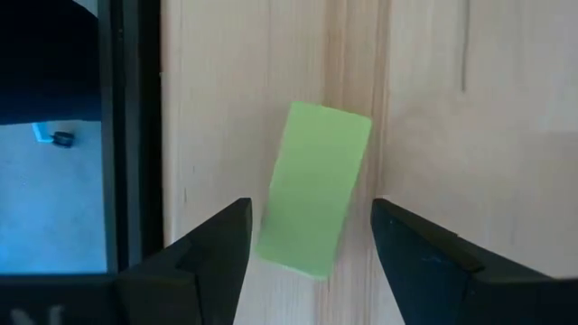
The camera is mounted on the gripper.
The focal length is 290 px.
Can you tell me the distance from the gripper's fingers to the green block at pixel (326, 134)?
0.029 meters.
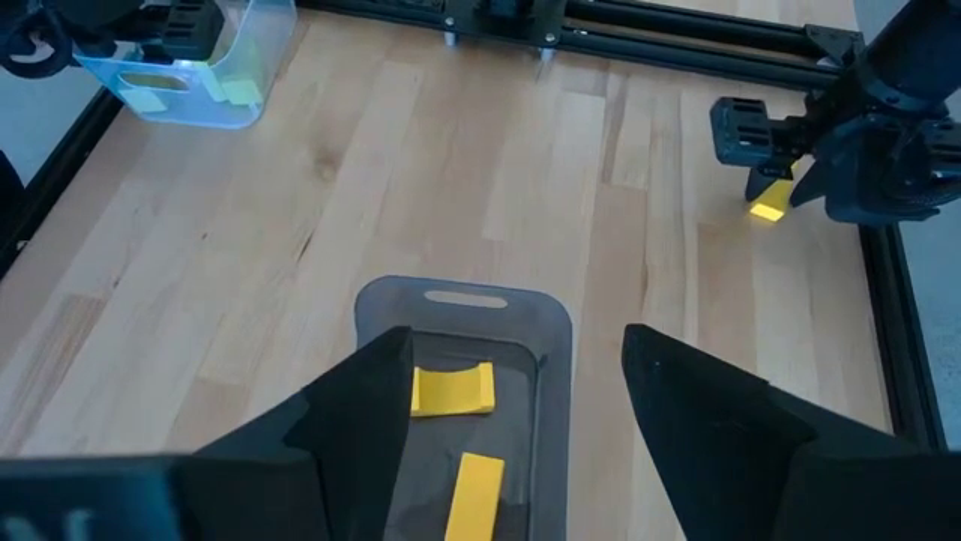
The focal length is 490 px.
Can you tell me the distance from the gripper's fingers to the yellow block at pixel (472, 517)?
0.253 meters.
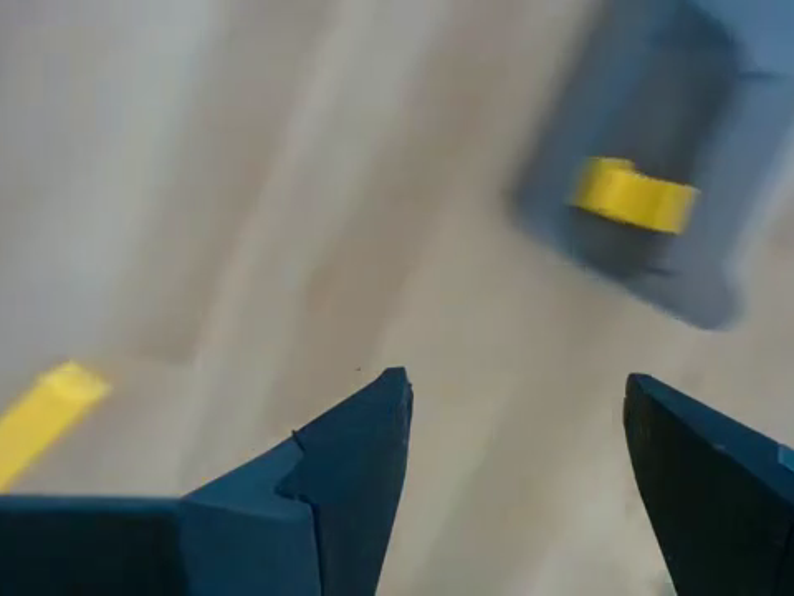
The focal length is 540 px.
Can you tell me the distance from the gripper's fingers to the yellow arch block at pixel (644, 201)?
0.266 meters.
